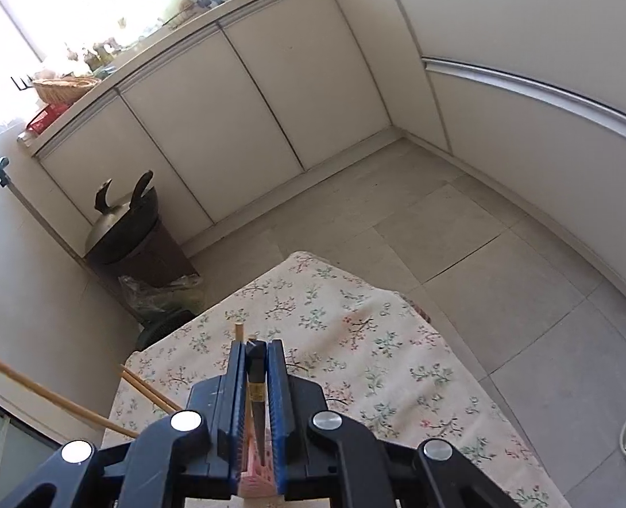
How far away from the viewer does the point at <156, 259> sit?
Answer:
About 106 centimetres.
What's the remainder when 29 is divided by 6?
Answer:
The remainder is 5.
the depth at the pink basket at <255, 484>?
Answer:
The pink basket at <255, 484> sits about 32 centimetres away.
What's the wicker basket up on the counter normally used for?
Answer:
Holding small items
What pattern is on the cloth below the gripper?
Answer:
Small floral sprigs
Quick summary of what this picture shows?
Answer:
A black two-jaw gripper is over a cloth-covered surface in a room with white cabinets and a grey tiled floor.
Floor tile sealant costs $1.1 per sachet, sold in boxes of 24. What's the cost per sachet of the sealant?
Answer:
$1.1
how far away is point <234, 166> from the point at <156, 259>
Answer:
Around 44 centimetres.
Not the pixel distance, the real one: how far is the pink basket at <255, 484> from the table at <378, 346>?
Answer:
Approximately 24 centimetres.
